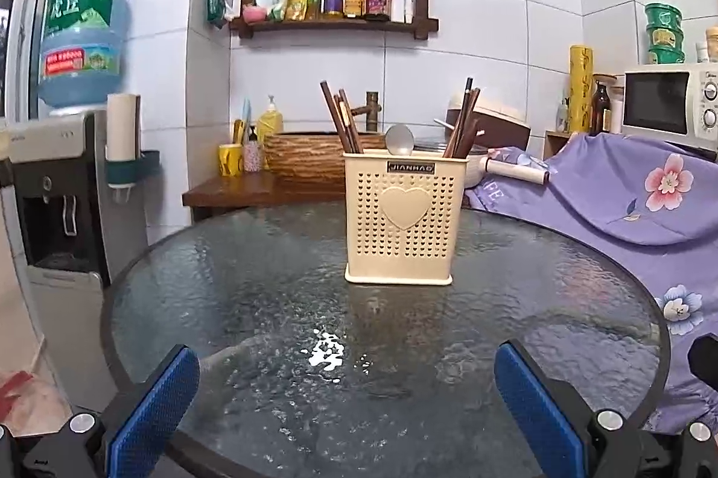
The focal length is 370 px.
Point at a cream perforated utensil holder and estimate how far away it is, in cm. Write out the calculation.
Location: (403, 204)
Endpoints: (347, 216), (458, 218)
Size in pixels = sqrt((458 - 347)**2 + (218 - 216)**2) = 111 px
Actual size ~ 13.2 cm
Distance from the camera = focal length * actual size / size in pixels = 370 * 13.2 / 111 = 44.0 cm
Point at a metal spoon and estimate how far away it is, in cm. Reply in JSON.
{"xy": [400, 141], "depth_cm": 42.9}
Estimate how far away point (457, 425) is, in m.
0.233
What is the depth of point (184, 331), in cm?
33.6
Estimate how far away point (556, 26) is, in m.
1.206
